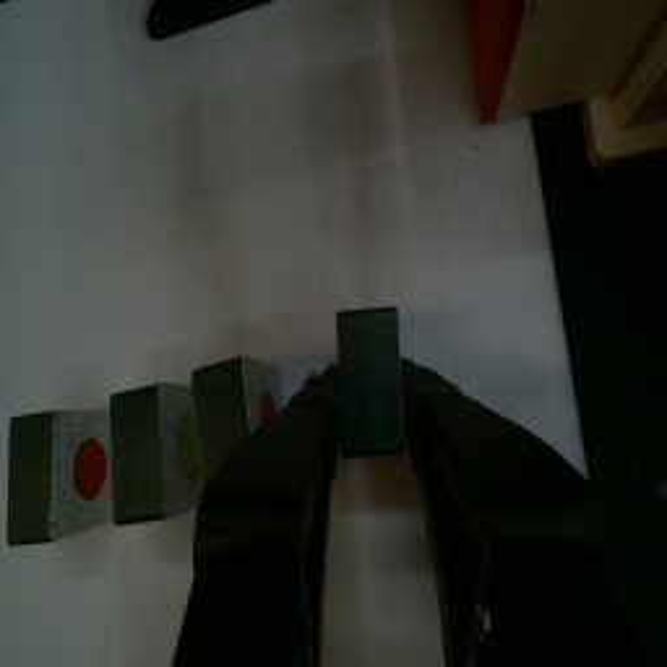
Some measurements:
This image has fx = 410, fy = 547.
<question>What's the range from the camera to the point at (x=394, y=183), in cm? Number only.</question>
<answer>17.4</answer>
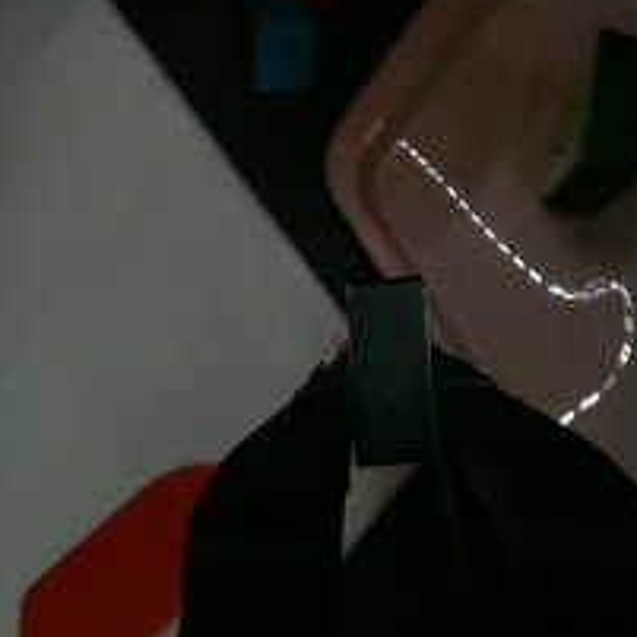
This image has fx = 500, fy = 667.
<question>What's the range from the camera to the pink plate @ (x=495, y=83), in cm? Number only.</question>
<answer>18.8</answer>
